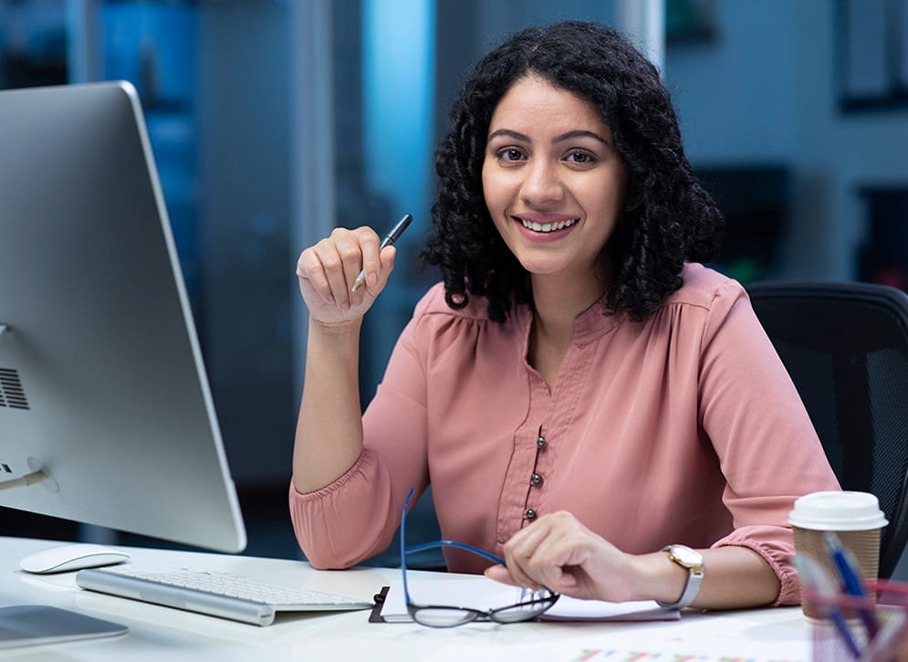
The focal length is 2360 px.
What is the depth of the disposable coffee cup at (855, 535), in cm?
210.4
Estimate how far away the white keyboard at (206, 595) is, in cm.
226.1
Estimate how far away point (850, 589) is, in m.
1.901
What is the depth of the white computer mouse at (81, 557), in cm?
243.6
